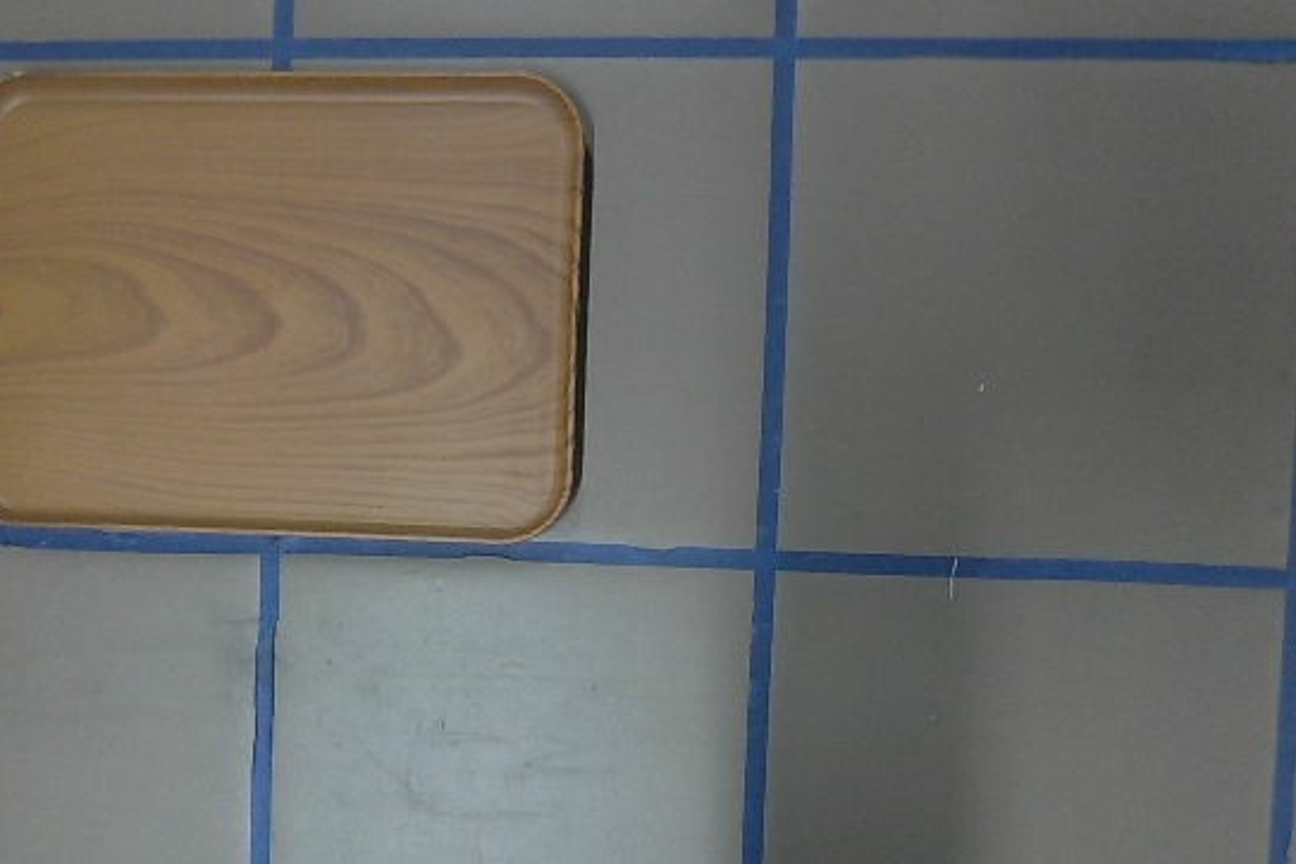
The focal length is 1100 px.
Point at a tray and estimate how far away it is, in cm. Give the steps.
Location: (270, 301)
Opposite edges: (264, 530), (275, 74)
Size in pixels = √((275 − 264)² + (530 − 74)²) = 456 px
Physical size ≈ 22.1 cm
Depth = focal length × physical size ÷ size in pixels = 1100 × 22.1 ÷ 456 = 53.3 cm
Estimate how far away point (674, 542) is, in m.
0.527
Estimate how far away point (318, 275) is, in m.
0.536
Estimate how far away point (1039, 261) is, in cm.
50.9
